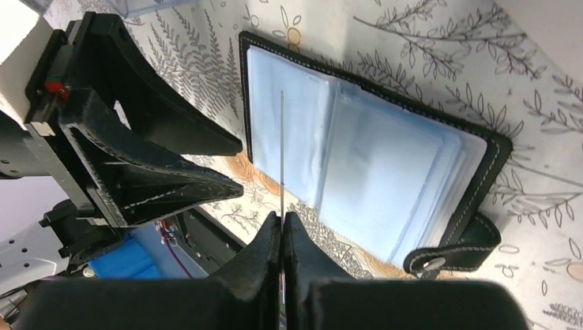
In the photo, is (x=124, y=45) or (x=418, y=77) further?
(x=124, y=45)

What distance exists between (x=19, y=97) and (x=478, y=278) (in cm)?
23.8

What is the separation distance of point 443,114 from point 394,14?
4.7 centimetres

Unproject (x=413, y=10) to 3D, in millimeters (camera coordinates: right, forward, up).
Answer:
(48, 138, 61)

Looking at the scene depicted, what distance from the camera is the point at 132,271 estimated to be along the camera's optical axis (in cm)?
77.3

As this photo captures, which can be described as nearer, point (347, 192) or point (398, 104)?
point (398, 104)

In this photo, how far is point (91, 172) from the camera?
16.9cm

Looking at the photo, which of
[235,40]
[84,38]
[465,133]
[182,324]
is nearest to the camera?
[182,324]

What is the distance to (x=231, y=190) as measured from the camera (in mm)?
230

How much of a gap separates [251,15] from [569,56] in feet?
0.51

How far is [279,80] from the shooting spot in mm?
197

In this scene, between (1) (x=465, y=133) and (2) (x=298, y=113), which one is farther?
(2) (x=298, y=113)

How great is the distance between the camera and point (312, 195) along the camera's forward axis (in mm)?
223

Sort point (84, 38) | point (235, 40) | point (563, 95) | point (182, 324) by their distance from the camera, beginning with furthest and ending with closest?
point (235, 40)
point (84, 38)
point (563, 95)
point (182, 324)

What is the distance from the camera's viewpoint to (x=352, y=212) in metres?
0.20

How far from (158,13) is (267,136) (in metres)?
0.14

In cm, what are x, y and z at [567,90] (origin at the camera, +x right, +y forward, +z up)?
(9.2, 11.5, 2.5)

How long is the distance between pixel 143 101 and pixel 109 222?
0.260ft

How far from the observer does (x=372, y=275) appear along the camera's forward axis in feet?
0.78

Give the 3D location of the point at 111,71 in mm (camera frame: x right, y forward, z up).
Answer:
(-105, 197, 54)

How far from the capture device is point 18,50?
14.5cm

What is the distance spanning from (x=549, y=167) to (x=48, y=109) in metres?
0.21

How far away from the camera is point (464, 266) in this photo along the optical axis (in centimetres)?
16.3
